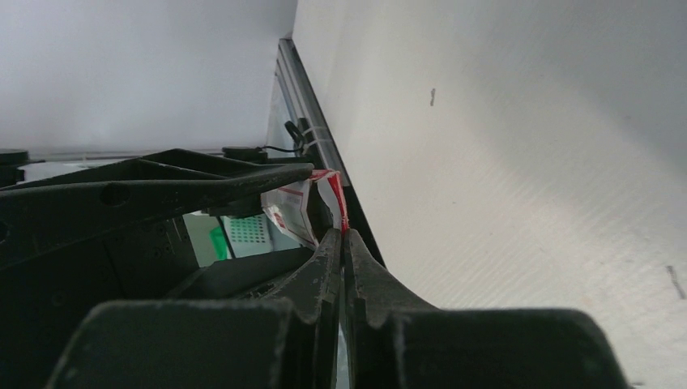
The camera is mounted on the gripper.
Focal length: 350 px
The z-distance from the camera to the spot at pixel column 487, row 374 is 30 mm.
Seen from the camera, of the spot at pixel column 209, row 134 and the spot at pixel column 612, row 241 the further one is the spot at pixel column 209, row 134.
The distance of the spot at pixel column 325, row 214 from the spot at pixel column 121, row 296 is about 93 mm.
